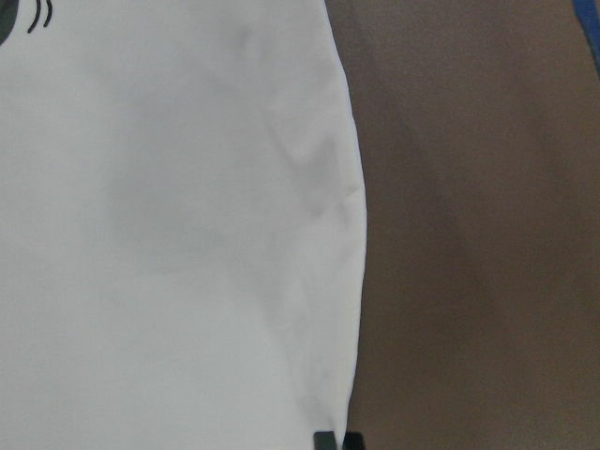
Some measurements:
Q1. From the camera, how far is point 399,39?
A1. 21.6 centimetres

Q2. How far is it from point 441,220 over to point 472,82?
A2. 6.9 centimetres

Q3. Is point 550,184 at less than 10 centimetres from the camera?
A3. no

